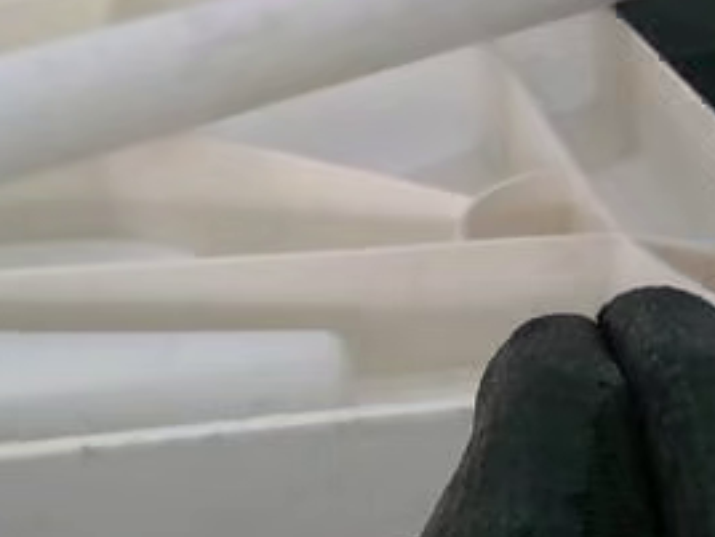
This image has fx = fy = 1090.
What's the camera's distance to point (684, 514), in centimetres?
About 6 centimeters.
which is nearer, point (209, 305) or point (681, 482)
Point (681, 482).
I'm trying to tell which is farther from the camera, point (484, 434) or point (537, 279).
Point (537, 279).
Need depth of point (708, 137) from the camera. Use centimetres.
About 27 centimeters.
